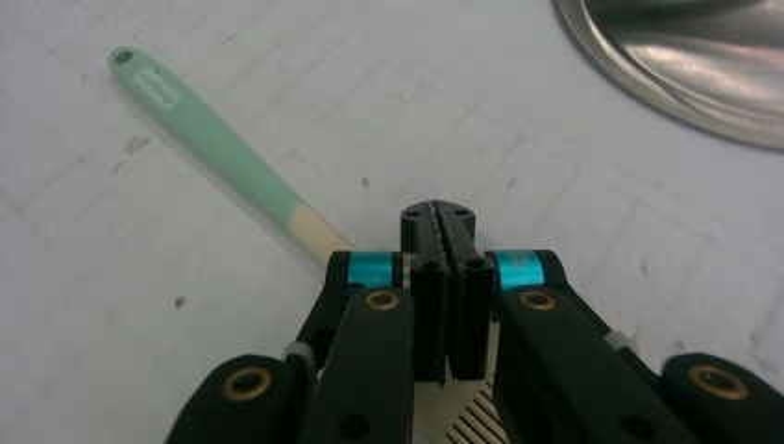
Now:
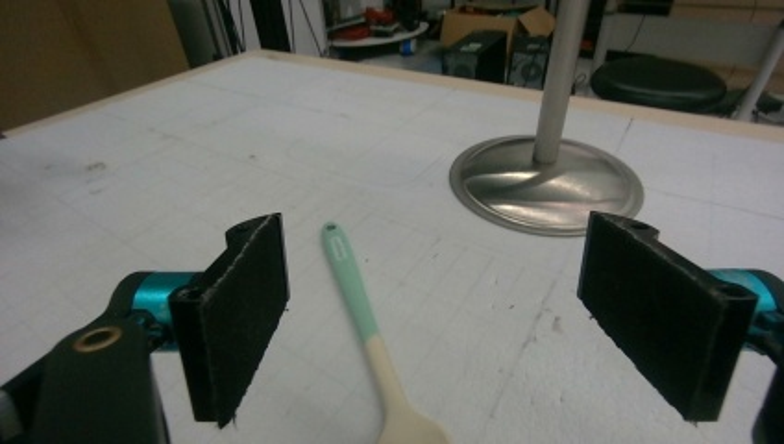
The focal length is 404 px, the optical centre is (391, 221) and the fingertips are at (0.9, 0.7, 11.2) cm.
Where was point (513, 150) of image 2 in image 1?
out of view
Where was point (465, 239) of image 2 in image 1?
[577, 144]
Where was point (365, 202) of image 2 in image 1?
[371, 32]
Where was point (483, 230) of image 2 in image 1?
[620, 123]
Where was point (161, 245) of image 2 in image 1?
out of view
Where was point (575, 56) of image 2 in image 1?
out of view
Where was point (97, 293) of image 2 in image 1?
out of view
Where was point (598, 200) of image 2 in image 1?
out of view
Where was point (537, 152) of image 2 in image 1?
out of view
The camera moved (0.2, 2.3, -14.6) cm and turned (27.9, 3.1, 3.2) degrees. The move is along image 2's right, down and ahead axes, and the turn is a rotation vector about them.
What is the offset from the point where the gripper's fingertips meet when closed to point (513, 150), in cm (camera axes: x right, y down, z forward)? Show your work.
Match in image 1: out of view, so can't triangulate
Estimated depth ≈ 35.1 cm
Right of the camera = (x - centre x) * depth / focal length = (513 - 391) * 35.1 / 404 = 10.6 cm
Down from the camera = (y - centre y) * depth / focal length = (150 - 221) * 35.1 / 404 = -6.2 cm
From the fingertips = (right, down, depth) - fingertips = (10.6, -6.2, 35.1) - (0.9, 0.7, 11.2) = (9.7, -6.9, 23.9) cm
Between the fingers? no
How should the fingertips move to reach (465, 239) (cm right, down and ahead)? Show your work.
Match in image 1: (577, 144)
Lens distortion: small
Corrected for the turn = (577, 144) rotated by (-27.9, -3.1, -3.2) degrees = (556, 335)
Shift in y = 335 - 239 = 96 px
Pixels from centre = 335 - 221 = 114 px
Depth = (focal length * move down - pixels from centre * move ahead) / shift = (404 * 2.3 - 114 * (-14.6)) / 96 = (929.2 - (-1664.4)) / 96 = 2593.6 / 96 = 27.0 cm
Right of the camera = (x - centre x) * depth / focal length = (465 - 391) * 27.0 / 404 = 4.9 cm
Down from the camera = (y - centre y) * depth / focal length = (239 - 221) * 27.0 / 404 = 1.2 cm
From the fingertips = (right, down, depth) - fingertips = (4.9, 1.2, 27.0) - (0.9, 0.7, 11.2) = (4.0, 0.5, 15.8) cm
Between the fingers? no
